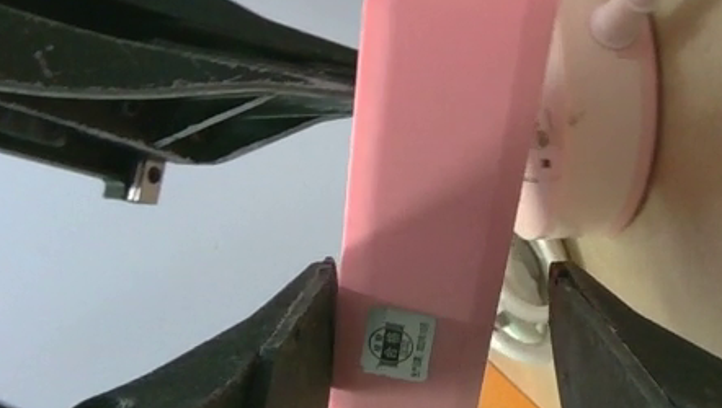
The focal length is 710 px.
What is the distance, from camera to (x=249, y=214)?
30.18 inches

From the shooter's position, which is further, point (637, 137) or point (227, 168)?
point (227, 168)

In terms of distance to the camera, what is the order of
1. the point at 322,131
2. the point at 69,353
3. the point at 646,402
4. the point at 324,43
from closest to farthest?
the point at 646,402
the point at 324,43
the point at 322,131
the point at 69,353

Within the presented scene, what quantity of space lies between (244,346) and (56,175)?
0.719 meters

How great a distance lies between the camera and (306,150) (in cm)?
74.9

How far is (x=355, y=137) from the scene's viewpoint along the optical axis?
0.385ft

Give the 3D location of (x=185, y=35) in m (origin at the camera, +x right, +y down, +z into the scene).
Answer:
(-0.049, -0.048, 0.204)

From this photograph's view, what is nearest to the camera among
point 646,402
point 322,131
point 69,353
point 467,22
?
point 646,402

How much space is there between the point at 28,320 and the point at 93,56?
67.6 centimetres

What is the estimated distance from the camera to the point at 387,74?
4.33 inches

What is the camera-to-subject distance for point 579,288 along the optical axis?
0.389 feet

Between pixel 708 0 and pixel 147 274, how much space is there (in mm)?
704

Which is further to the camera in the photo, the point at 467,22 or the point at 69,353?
the point at 69,353

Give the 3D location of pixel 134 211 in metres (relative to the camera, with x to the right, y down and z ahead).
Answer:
(-0.227, 0.006, 0.763)

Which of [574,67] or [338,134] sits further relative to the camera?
[338,134]

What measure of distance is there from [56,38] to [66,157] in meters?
0.054

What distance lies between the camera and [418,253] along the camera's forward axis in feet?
0.392

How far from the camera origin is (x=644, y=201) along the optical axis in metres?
0.203

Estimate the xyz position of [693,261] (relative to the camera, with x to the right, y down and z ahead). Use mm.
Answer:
(86, 15, 176)

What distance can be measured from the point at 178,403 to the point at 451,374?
2.55 inches

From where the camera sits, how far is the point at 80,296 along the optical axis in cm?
78.7

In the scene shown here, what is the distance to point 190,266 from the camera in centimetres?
78.1

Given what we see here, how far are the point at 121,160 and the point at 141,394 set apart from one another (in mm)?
179
